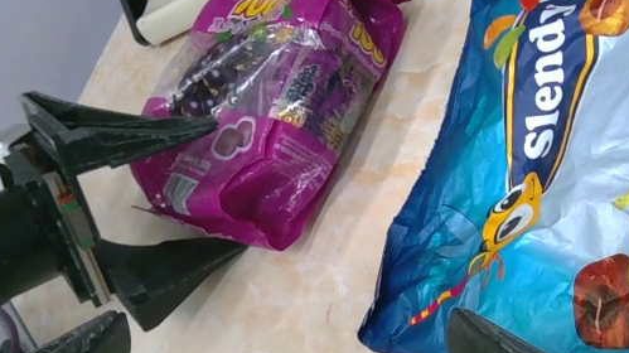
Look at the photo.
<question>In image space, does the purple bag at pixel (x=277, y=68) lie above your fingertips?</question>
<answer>yes</answer>
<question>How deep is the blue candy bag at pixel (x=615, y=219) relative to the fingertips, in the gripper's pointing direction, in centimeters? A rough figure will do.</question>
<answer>3 cm</answer>
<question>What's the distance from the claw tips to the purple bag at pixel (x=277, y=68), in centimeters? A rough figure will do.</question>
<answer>18 cm</answer>
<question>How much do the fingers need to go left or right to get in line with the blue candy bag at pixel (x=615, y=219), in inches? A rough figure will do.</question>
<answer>4 in right</answer>
